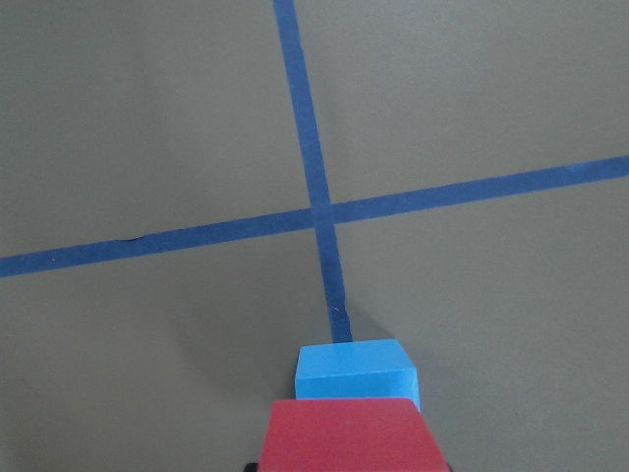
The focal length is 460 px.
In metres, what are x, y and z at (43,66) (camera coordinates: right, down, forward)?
(-0.136, -0.086, 0.228)

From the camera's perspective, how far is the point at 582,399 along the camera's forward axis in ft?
0.752

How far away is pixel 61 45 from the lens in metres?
0.228

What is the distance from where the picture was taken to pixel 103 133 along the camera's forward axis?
9.01 inches

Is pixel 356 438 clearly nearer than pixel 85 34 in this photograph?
Yes

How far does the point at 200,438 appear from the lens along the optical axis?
233 millimetres

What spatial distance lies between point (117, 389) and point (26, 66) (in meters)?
0.170

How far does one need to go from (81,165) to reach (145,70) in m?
0.058

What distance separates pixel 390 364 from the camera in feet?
0.618

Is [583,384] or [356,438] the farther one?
[583,384]

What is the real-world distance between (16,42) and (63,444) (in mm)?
206

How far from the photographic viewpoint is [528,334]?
0.750 feet

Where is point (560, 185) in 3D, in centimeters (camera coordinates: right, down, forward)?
(12.2, -2.6, 22.6)

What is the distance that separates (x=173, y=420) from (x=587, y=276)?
0.221 metres

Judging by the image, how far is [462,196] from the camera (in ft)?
0.744

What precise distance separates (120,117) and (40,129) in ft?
0.135

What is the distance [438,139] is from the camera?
226 mm

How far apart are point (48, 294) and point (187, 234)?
7.8cm

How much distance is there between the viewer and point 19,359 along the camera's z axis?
0.765 ft

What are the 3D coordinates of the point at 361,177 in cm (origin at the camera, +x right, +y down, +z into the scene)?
(2.3, -3.0, 22.7)
